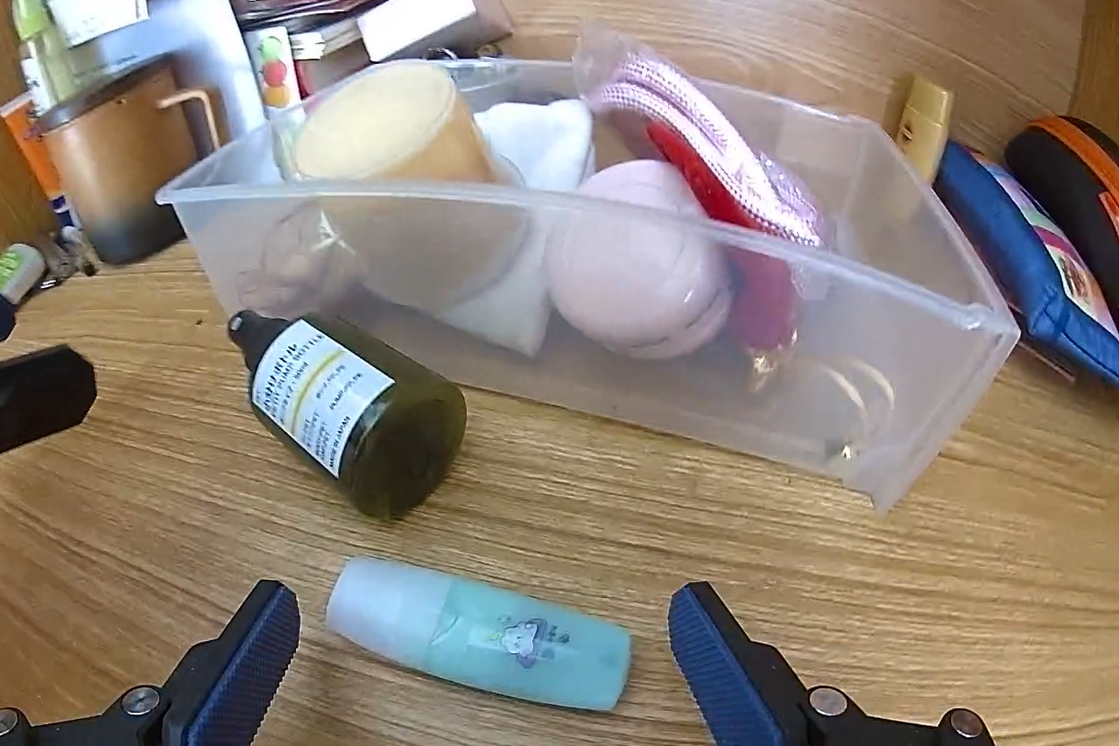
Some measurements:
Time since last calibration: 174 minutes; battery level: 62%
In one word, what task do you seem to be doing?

Grasping

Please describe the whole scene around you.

A clear plastic bin holding a tan cup, a white cloth, a pink round object and a pink braided item sits on a wood-grain surface. In front of it lie a dark green bottle with a white label and a light blue bottle, the latter between my gripper's jaws. A brown mug stands to the left, and a blue pouch and a black and orange case are on the right.

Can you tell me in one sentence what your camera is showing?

My open gripper is over a wooden surface with a light blue bottle between its jaws, and a dark green bottle and a clear plastic bin of assorted items lie beyond it.

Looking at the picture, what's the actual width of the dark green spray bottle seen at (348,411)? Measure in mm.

about 36 mm

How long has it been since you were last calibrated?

174 minutes

